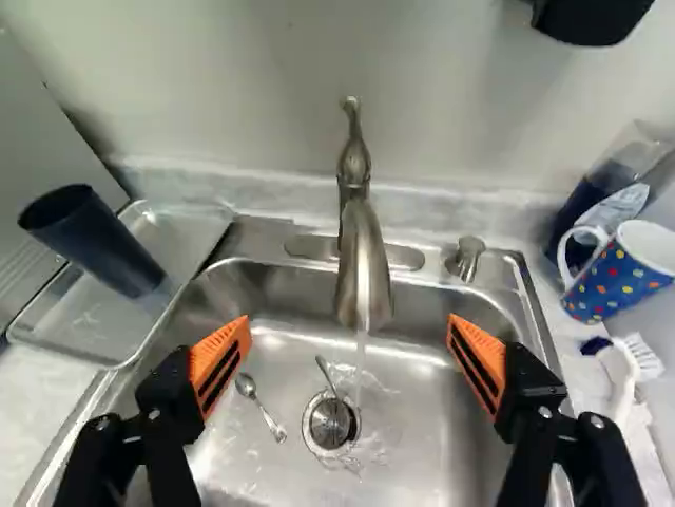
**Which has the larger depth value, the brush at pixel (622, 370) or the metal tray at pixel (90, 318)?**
The metal tray

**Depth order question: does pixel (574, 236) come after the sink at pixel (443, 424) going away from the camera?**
No

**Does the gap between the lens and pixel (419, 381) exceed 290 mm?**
Yes

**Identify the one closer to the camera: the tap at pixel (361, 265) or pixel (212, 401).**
Pixel (212, 401)

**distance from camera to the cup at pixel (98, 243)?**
323 mm

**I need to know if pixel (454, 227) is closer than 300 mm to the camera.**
No

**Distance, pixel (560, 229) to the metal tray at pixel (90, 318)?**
746 mm

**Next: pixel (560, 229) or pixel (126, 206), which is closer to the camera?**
Pixel (560, 229)

